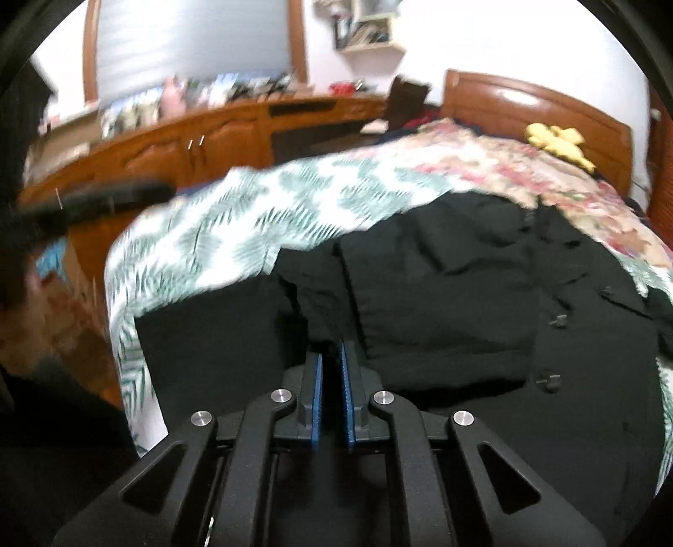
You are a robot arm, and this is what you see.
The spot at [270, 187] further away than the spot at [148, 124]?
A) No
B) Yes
A)

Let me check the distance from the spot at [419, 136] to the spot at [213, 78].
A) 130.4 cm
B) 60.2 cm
A)

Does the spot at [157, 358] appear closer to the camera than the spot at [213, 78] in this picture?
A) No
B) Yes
B)

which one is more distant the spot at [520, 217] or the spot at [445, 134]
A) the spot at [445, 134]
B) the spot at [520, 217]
A)

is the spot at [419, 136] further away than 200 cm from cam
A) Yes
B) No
B)

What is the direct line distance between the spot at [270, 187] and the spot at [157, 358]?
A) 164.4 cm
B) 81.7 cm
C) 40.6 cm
C)

